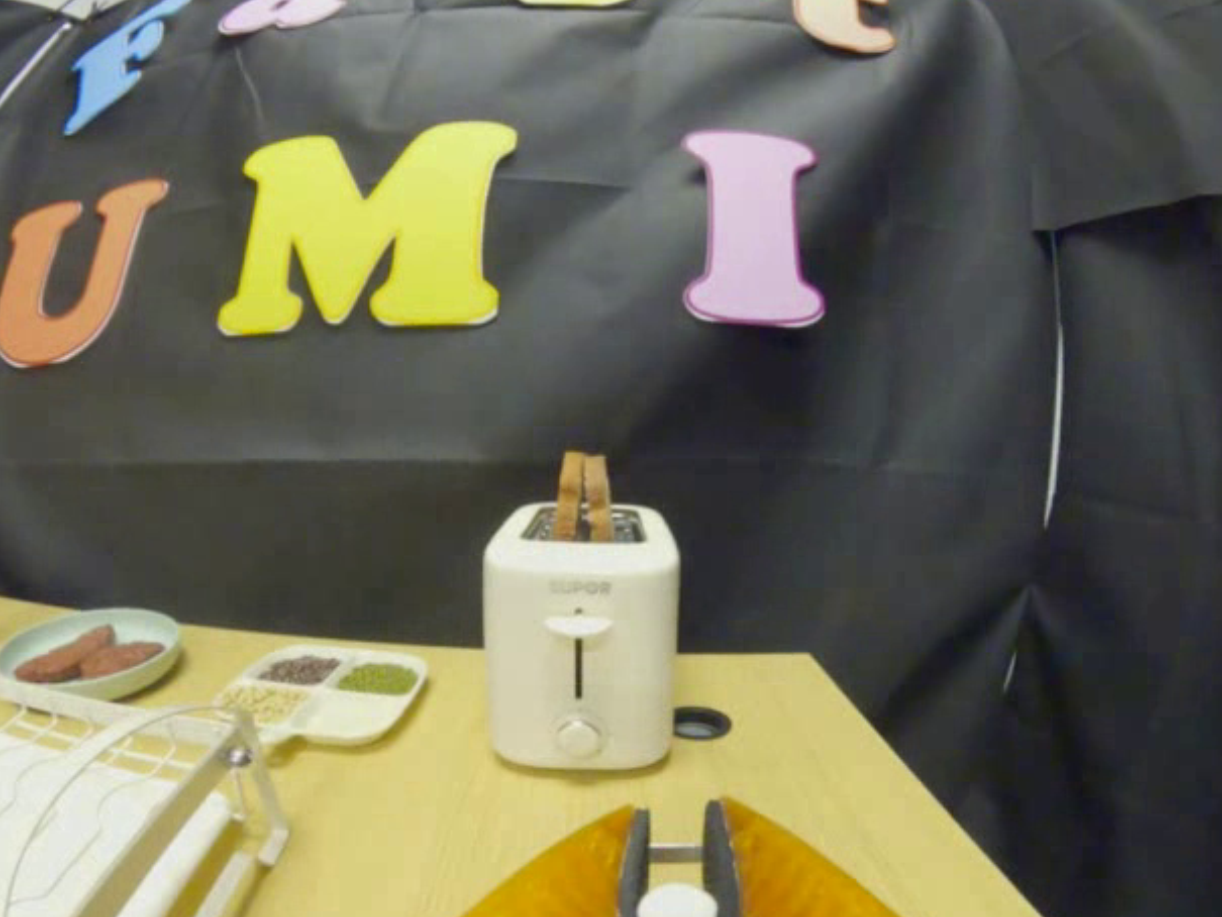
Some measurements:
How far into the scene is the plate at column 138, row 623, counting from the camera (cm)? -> Roughly 51.1 cm.
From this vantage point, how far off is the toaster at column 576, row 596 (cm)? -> Roughly 36.2 cm.
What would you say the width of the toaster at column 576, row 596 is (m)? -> Roughly 0.112 m.
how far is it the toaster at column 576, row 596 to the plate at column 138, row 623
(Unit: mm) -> Roughly 549 mm.
